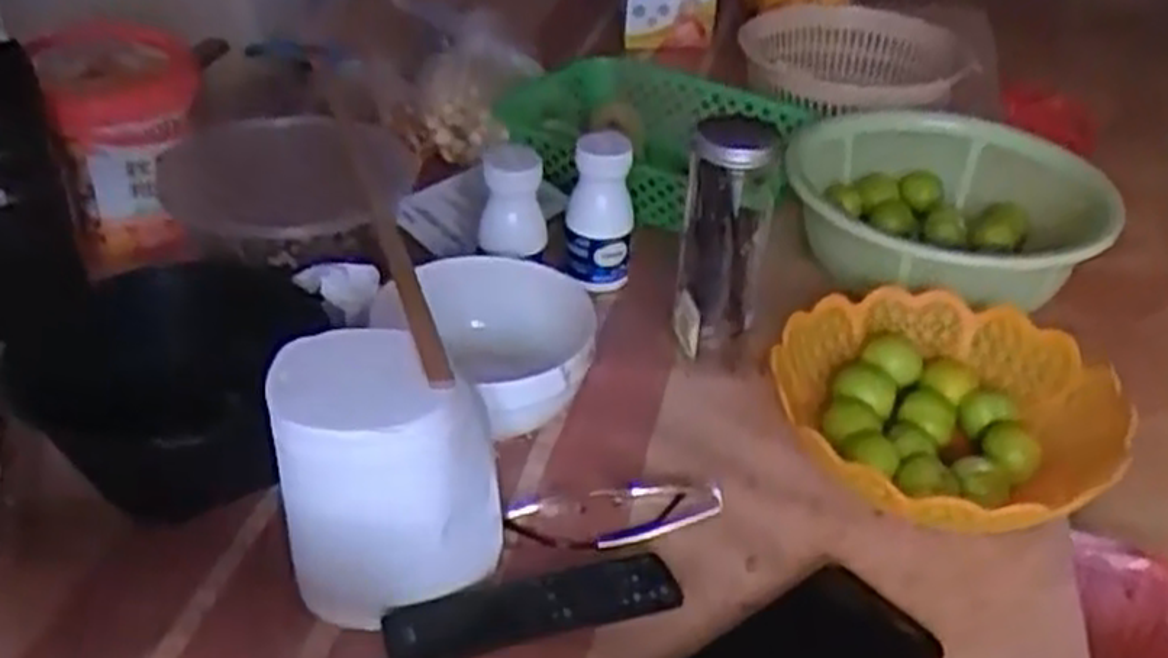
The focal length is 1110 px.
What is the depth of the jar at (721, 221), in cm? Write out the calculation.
Endpoints: (739, 114), (713, 355)
Physical span ≈ 15.7 cm
Span in pixels = √((739 - 713)² + (355 - 114)²) = 242 px
Depth = focal length × physical span / span in pixels = 1110 × 15.7 / 242 = 72.0 cm
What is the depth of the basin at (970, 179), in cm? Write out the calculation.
Endpoints: (787, 174), (1125, 223)
Physical span ≈ 26.2 cm
Span in pixels = √((1125 - 787)² + (223 - 174)²) = 342 px
Depth = focal length × physical span / span in pixels = 1110 × 26.2 / 342 = 85.0 cm
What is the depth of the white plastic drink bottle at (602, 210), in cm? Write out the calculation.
Endpoints: (598, 130), (598, 292)
Physical span ≈ 11.5 cm
Span in pixels = 292 - 130 = 162 px
Depth = focal length × physical span / span in pixels = 1110 × 11.5 / 162 = 78.8 cm
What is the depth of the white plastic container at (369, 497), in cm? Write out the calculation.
Endpoints: (376, 328), (376, 630)
Physical span ≈ 14.8 cm
Span in pixels = 630 - 328 = 302 px
Depth = focal length × physical span / span in pixels = 1110 × 14.8 / 302 = 54.4 cm
